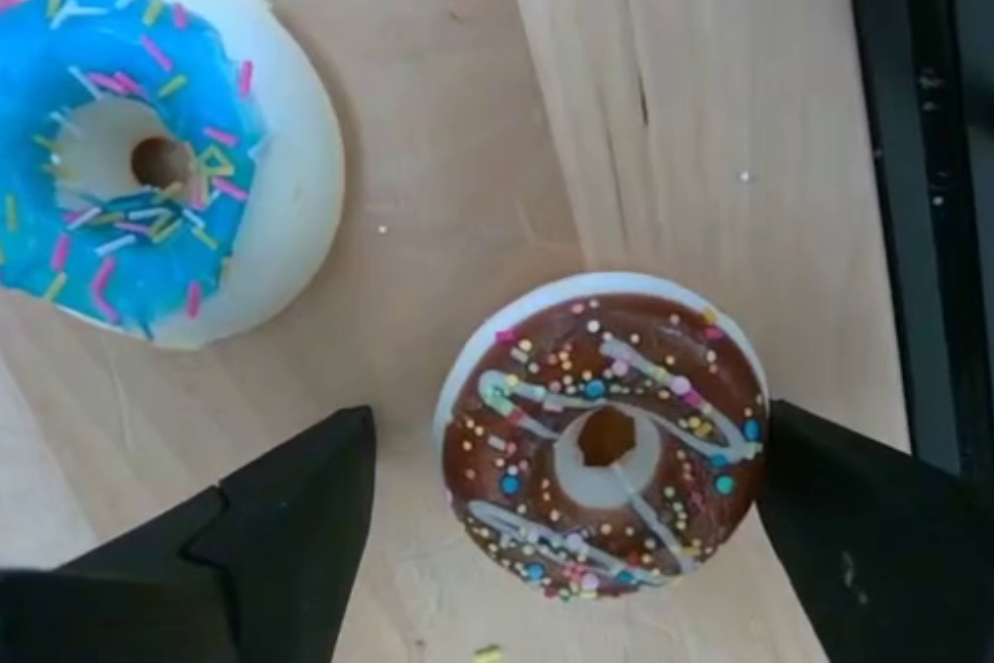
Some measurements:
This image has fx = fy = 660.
Q1. Shift needed to aim at the small blue donut at (88,43), excluding any forward motion in cm?
A1. Left: 5.7 cm, up: 5.8 cm

Q2. How far are you from the brown donut at (606,426)? Measure from the fingertips. (in cm)
A2. ~1.8 cm

